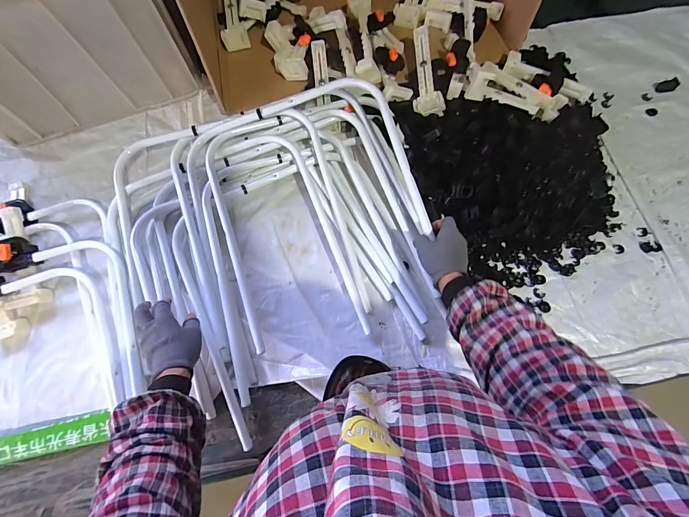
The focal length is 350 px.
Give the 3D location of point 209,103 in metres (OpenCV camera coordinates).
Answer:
(-0.334, -0.383, 0.863)

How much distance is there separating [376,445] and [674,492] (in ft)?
0.615

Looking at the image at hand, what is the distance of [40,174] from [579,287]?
1.190m

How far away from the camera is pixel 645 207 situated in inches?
28.36

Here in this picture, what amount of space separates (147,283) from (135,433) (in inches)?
12.94

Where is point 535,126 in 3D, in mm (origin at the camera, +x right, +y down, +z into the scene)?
(408, -281, 744)

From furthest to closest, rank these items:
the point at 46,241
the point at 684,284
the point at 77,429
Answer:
the point at 46,241
the point at 684,284
the point at 77,429

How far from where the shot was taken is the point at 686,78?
826 mm

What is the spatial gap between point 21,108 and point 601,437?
113.4 centimetres

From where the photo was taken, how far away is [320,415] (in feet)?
0.851

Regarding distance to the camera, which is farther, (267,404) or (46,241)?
(46,241)

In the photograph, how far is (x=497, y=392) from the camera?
0.391 m

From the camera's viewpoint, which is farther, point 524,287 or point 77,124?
point 77,124

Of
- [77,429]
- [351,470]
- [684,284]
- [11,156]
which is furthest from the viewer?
[11,156]

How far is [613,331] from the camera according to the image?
0.639 meters

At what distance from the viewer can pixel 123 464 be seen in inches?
14.28

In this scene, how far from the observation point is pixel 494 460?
0.200 meters

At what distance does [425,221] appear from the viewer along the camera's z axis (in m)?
0.606

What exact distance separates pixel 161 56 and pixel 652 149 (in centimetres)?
108.4

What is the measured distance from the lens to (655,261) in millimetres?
679

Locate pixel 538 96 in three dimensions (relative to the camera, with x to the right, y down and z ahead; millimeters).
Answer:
(433, -362, 778)

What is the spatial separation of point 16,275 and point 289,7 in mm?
882

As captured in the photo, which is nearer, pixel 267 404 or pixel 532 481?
pixel 532 481
